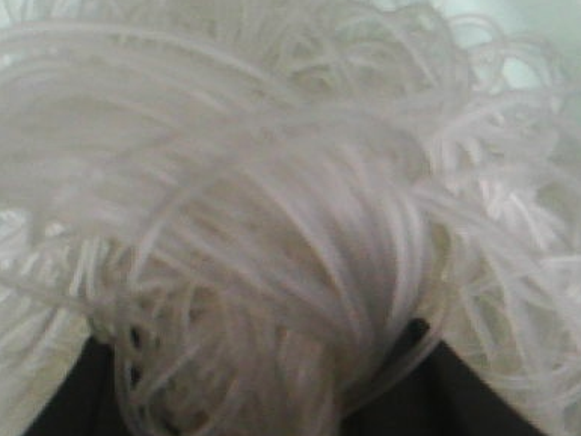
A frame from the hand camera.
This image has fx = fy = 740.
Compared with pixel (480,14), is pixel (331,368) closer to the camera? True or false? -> true
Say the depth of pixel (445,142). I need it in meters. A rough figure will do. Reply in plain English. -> Roughly 0.16 m.
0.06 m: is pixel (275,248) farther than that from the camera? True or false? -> true
